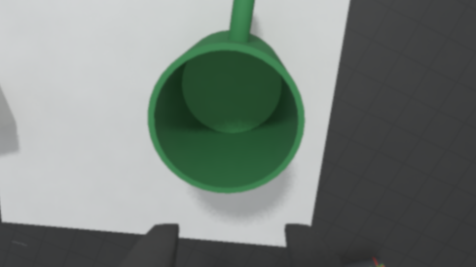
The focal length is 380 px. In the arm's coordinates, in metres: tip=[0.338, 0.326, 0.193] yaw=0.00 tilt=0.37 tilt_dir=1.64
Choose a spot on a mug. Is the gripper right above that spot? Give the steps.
Mug: pixel (228, 106)
Spot straight below the gripper: (238, 115)
Gap right in the picture ~ -0.006 m
Gap up in the picture ~ 0.006 m
Picture right, in the arm's axes = (cos(yaw), sin(yaw)) = (cos(0.00), sin(0.00)) = (1.000, 0.000)
Picture up, in the arm's axes = (-sin(yaw), cos(yaw)) = (0.000, 1.000)
Move = gap right * picture right + gap up * picture up = -0.006 * (1.000, 0.000) + 0.006 * (0.000, 1.000) = (-0.006, 0.006) m
New position = tip + move = (0.338, 0.326) + (-0.006, 0.006) = (0.332, 0.332) m
Distance to move = sqrt((-0.006)**2 + 0.006**2) = 0.008 m
Lined up (within 0.02 m)? 0.008 < 0.02, so yes
